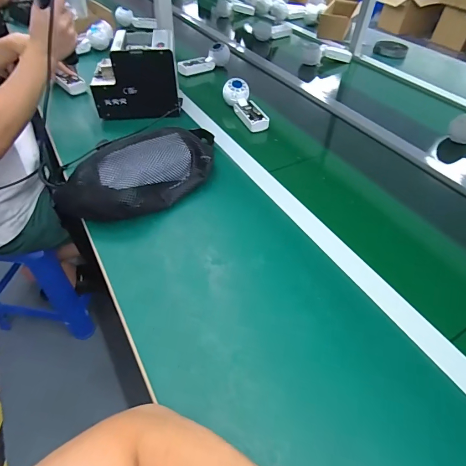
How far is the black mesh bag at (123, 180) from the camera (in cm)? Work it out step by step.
Endpoints: (53, 197), (214, 156)
Physical span ≈ 28.7 cm
Span in the image = √((214 - 53)² + (197 - 156)²) = 166 px
Focal length ≈ 320 px
Distance from the camera = focal length × physical span / span in the image = 320 × 28.7 / 166 = 55.3 cm
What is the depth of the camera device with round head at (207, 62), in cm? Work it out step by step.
Endpoints: (180, 74), (229, 49)
Physical span ≈ 16.5 cm
Span in the image = √((229 - 180)² + (74 - 49)²) = 55 px
Distance from the camera = focal length × physical span / span in the image = 320 × 16.5 / 55 = 96.0 cm
